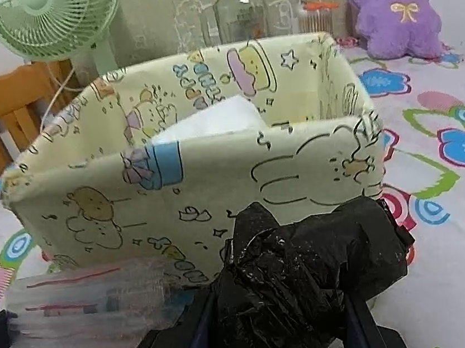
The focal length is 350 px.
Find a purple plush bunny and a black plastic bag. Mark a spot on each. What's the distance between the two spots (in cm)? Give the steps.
Purple plush bunny: at (397, 18), depth ~ 41.4 cm
Black plastic bag: at (282, 282), depth ~ 10.4 cm
Offset in the image plane ~ 34.4 cm
Depth offset = 41.4 - 10.4 = 31.0 cm
Distance = sqrt(offset in the image plane**2 + depth offset**2) = sqrt(34.4**2 + 31.0**2) = 46.3 cm
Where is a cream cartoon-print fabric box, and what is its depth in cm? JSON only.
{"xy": [96, 194], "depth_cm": 14.1}
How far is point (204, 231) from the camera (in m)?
0.16
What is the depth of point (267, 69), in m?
0.25
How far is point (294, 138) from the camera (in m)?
0.13
